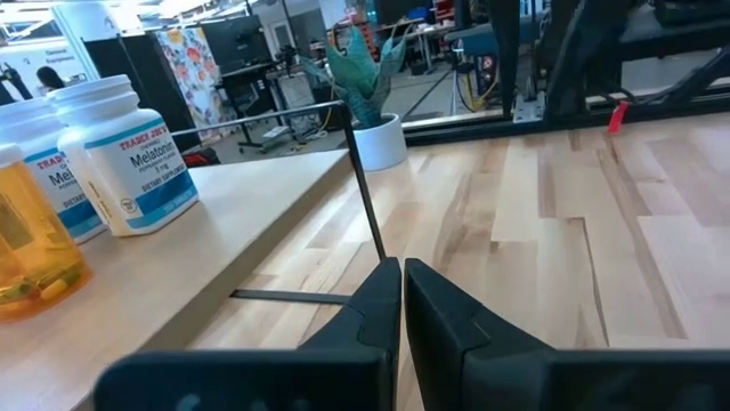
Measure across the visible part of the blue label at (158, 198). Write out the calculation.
Actual size ~ 1.6 cm
Edges: (154, 189), (167, 213)
Size in pixels = sqrt((167 - 154)**2 + (213 - 189)**2) = 27 px
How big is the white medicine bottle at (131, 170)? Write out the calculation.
Actual size ~ 8.4 cm
Edges: (81, 84), (164, 225)
Size in pixels = sqrt((164 - 81)**2 + (225 - 84)**2) = 164 px
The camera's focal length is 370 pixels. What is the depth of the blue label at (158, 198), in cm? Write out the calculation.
Depth = focal length * actual size / size in pixels = 370 * 1.6 / 27 = 21.9 cm
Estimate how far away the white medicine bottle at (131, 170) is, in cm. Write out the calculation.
Depth = focal length * actual size / size in pixels = 370 * 8.4 / 164 = 19.0 cm
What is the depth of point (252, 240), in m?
0.17
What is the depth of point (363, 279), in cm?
36.9
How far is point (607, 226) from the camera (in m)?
0.35
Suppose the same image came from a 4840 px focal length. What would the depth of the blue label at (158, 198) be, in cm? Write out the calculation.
Depth = focal length * actual size / size in pixels = 4840 * 1.6 / 27 = 286.8 cm
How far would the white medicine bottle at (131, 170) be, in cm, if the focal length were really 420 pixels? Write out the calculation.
Depth = focal length * actual size / size in pixels = 420 * 8.4 / 164 = 21.5 cm
